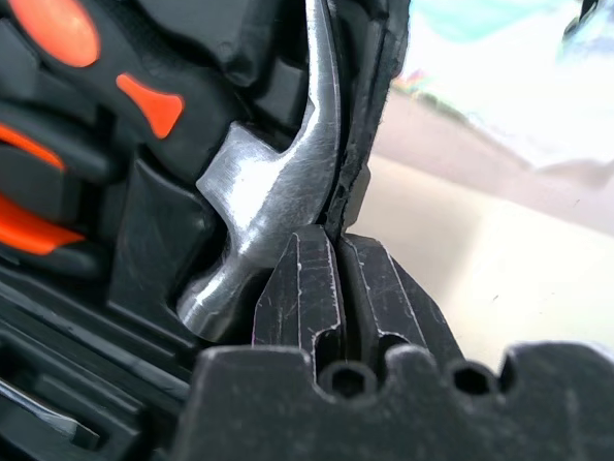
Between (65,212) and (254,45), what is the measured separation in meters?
0.097

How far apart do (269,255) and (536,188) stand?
19.5 cm

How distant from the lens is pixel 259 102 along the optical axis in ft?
0.372

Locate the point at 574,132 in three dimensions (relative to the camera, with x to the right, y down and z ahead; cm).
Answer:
(16.2, -5.9, 24.9)

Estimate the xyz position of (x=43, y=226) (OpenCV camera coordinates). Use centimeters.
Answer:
(-9.9, -0.1, 15.3)

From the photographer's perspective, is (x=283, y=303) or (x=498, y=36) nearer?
(x=283, y=303)

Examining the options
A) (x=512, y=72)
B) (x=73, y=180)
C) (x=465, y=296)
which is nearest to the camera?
(x=73, y=180)

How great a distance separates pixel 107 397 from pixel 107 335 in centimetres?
2.0

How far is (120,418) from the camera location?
0.113m

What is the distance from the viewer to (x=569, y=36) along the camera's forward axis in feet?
1.020

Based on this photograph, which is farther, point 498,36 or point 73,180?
point 498,36

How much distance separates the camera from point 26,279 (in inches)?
6.01

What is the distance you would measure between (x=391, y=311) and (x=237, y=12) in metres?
0.088

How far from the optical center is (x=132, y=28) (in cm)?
11.4

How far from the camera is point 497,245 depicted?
0.205 meters

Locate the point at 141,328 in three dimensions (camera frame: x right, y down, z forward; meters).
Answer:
(-0.043, 0.025, 0.107)

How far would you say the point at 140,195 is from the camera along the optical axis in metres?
0.127

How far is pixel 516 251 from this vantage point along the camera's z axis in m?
0.202

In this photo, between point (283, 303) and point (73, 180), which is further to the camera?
point (73, 180)

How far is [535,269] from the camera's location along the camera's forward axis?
196 mm

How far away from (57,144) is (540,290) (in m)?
0.205

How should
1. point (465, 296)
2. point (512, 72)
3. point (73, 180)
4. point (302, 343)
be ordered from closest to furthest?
1. point (302, 343)
2. point (73, 180)
3. point (465, 296)
4. point (512, 72)
